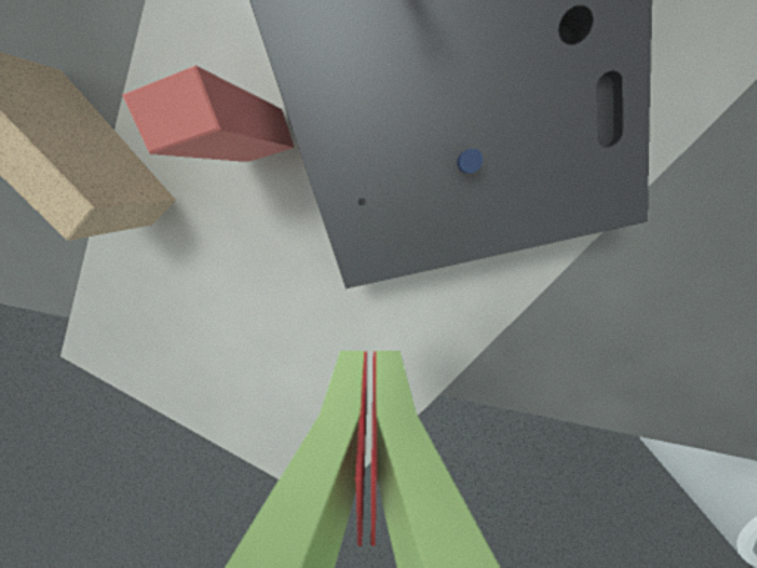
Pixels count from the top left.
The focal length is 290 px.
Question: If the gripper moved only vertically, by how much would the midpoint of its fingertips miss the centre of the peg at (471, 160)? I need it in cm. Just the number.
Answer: 8

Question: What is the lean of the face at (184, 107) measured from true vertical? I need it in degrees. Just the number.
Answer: 90

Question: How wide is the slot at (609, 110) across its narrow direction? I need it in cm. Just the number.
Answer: 1

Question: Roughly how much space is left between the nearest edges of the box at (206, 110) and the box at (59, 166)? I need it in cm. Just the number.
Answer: 6

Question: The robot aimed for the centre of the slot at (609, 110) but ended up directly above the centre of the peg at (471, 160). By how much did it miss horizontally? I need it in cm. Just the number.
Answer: 6

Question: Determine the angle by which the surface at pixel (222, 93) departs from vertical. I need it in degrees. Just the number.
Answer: 0

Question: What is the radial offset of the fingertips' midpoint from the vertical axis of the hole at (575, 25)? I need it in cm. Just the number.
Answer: 14

